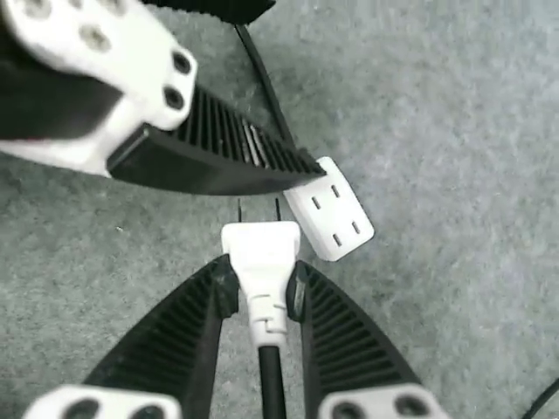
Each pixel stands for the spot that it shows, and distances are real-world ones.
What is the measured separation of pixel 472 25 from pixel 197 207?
0.191m

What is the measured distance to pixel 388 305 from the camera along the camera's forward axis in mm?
229

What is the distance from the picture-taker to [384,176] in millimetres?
225

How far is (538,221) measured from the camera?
0.248 m

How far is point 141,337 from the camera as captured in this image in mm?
91

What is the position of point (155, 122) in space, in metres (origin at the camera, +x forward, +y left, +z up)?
(0.099, 0.033, 0.022)

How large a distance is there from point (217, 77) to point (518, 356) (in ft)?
0.811

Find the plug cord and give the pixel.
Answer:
[272,384]

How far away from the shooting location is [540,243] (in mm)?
248

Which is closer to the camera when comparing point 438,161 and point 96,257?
point 96,257

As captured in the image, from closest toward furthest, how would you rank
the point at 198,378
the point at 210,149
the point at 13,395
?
the point at 198,378
the point at 210,149
the point at 13,395

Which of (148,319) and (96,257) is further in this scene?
(96,257)

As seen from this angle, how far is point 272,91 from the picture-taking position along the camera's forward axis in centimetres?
20.7

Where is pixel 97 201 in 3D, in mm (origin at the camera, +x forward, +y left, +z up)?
(194, 93, 4)

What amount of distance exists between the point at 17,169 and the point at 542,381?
328 mm

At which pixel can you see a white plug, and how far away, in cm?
[260, 245], 13.4 cm

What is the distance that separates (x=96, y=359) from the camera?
0.198 meters

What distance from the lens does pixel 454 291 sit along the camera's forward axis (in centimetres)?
23.7

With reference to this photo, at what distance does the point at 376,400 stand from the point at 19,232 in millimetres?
185
